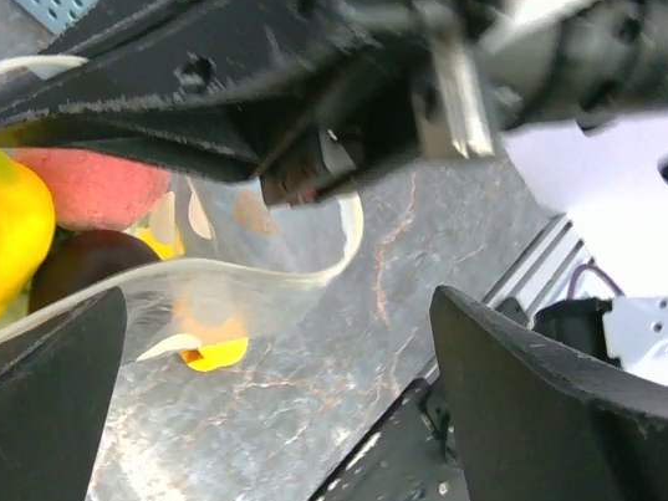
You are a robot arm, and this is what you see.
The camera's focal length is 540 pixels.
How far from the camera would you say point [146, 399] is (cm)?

35.0

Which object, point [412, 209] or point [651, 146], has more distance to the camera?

point [651, 146]

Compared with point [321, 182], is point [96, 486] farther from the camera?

yes

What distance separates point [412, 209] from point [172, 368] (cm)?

31.0

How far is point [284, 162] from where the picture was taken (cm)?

14.4

